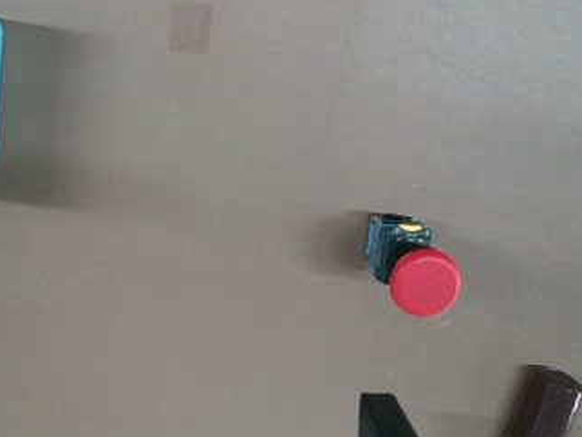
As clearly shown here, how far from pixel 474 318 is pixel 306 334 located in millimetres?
112

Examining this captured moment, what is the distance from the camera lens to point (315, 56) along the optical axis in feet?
1.382

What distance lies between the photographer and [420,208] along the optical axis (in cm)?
46.1

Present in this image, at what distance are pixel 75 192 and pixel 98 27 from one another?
0.103 m

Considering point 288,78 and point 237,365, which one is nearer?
point 288,78

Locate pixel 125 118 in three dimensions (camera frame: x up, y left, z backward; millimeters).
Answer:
(61, 101, -415)

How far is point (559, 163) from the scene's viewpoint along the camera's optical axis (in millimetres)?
465

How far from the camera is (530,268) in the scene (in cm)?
48.4

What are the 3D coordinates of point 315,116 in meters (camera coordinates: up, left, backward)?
(0.063, -0.014, -0.432)

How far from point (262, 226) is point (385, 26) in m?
0.145

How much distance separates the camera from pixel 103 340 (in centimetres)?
45.7

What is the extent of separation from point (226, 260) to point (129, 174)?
0.276ft

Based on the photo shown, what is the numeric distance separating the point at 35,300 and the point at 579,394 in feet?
1.171

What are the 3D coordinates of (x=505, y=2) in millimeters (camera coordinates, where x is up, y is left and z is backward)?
(130, -128, -428)

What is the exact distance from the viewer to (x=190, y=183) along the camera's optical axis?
1.423ft

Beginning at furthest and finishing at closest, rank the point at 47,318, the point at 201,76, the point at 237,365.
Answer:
1. the point at 237,365
2. the point at 47,318
3. the point at 201,76

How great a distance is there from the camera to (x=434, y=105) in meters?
0.441

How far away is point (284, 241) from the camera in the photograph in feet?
1.490

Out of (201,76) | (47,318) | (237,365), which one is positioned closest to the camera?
(201,76)

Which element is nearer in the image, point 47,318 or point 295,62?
point 295,62

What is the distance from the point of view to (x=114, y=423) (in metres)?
0.477

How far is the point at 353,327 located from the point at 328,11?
206 mm

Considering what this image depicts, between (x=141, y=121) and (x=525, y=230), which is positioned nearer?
(x=141, y=121)
